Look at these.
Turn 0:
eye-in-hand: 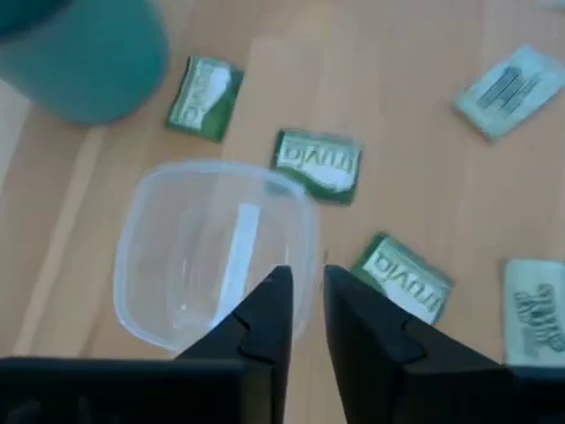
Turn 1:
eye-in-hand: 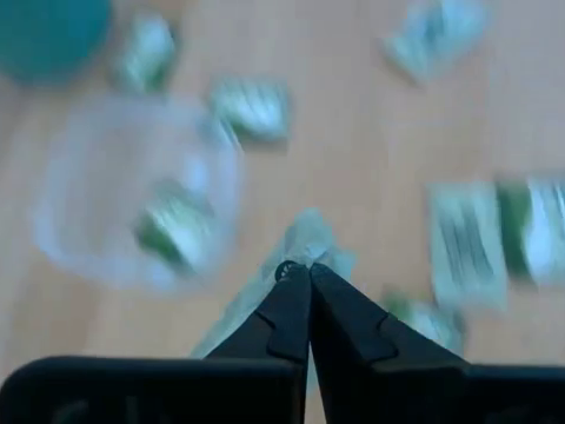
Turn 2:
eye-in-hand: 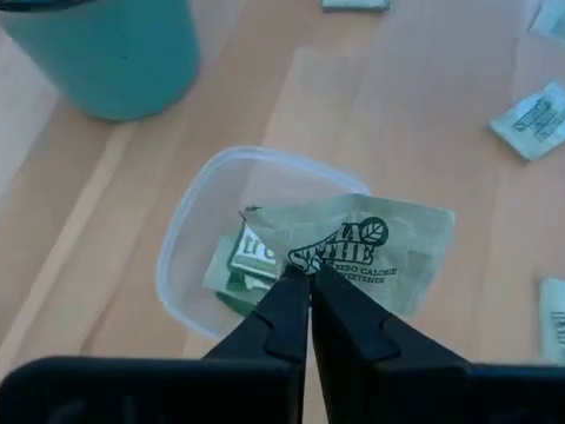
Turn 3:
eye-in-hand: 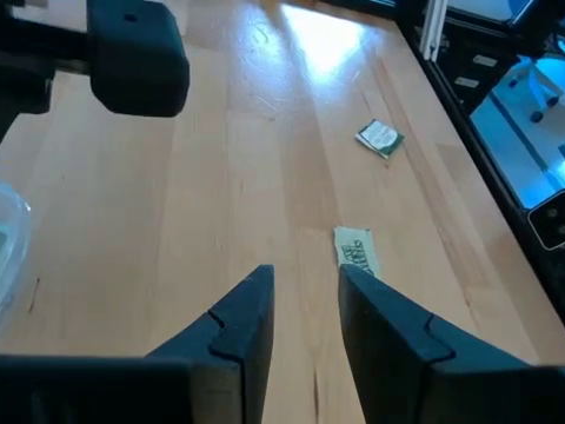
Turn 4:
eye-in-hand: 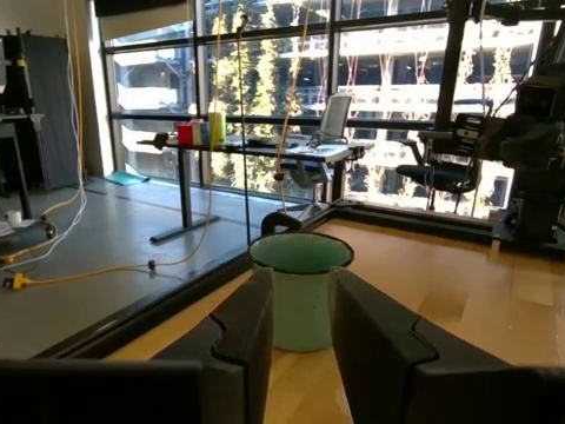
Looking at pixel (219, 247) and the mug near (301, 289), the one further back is pixel (219, 247).
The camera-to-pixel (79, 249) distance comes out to 276.9 cm.
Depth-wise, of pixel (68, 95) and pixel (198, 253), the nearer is pixel (198, 253).
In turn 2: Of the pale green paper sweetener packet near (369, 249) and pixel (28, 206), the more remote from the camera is pixel (28, 206).
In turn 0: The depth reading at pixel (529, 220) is 21.2 cm.
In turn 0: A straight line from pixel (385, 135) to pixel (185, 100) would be 12.6 cm long.
